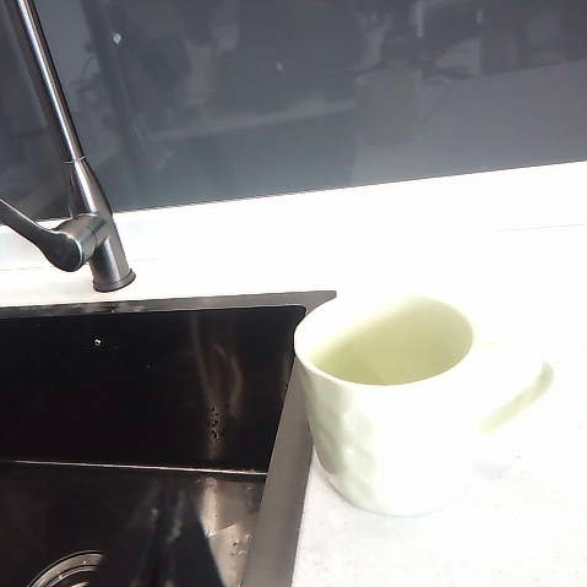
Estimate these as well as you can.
(1) Does the mug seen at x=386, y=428 miss out on being the less distant of it and the faucet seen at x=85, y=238 from the lens?
Solution: No.
(2) If the image were rotated by four quarter turns, would the mug sit on the right or left?
Solution: Right.
(3) A hand reaching in from which edge of the photo is less likely to knock the mug, right or left?
Solution: Left.
(4) Suppose the image is mirrored top-to-bottom; is the faucet then positioned lower in it than the mug?
Solution: Yes.
(5) Making a collage where they overlap and the real depth order is kept, which of the faucet or the mug goes behind?
Solution: The faucet.
